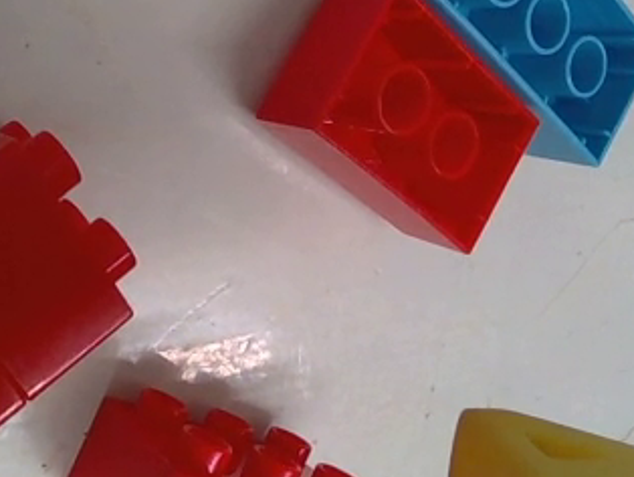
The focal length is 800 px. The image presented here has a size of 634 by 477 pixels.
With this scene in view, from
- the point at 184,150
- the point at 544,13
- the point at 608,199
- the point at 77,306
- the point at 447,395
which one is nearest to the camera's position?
the point at 77,306

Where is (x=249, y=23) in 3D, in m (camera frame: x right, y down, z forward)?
(-0.013, -0.041, 0.149)

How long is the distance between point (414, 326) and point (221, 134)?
71 mm

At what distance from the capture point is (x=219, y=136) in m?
0.151

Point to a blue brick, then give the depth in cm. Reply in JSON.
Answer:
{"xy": [536, 7], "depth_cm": 16.7}

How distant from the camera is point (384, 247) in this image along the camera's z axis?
7.19 inches

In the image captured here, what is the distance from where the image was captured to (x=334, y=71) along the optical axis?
140mm

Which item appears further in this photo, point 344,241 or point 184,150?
point 344,241

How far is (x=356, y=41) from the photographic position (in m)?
0.139

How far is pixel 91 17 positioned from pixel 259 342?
0.246ft

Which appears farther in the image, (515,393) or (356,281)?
(515,393)

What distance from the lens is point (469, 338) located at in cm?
20.6

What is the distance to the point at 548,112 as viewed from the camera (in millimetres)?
167

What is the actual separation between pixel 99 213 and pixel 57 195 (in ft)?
0.116

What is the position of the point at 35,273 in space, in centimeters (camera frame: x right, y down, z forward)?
(-3.7, 0.5, 10.3)

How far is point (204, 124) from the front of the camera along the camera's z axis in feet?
0.487

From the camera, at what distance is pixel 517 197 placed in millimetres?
205

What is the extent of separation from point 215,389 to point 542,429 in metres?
0.086
